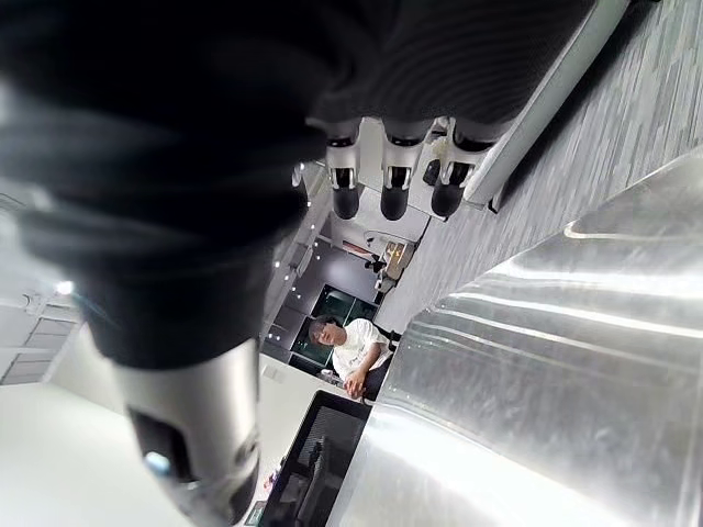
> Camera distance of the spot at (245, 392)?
6.8 centimetres or so.
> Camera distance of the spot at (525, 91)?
7.8 centimetres or so.
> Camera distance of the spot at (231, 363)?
6.3 centimetres or so.
